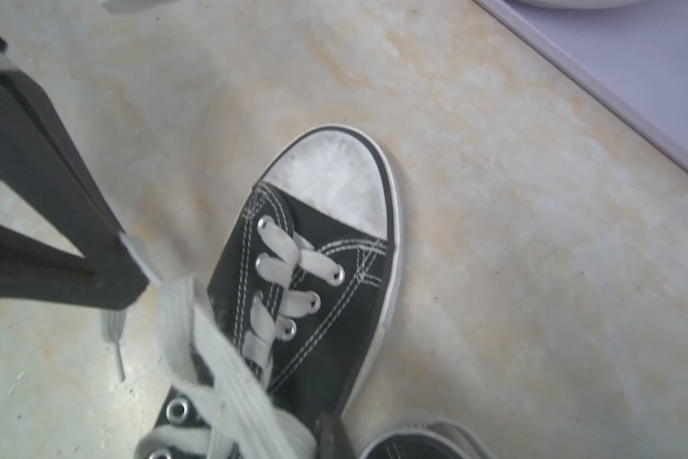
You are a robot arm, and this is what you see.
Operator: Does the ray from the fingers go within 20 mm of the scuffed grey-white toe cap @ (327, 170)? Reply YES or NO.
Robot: NO
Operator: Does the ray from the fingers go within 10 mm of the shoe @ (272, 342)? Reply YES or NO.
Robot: NO
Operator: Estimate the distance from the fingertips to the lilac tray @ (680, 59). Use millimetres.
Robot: Distance is 316 mm.
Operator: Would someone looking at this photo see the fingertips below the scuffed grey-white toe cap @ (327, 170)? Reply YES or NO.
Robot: YES.
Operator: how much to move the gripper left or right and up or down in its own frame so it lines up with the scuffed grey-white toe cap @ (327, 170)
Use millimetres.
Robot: Move 5 mm to the right and 41 mm up.
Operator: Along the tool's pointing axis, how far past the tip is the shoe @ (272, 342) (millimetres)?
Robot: Approx. 46 mm.
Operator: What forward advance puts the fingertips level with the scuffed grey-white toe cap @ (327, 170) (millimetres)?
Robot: Approximately 97 mm.
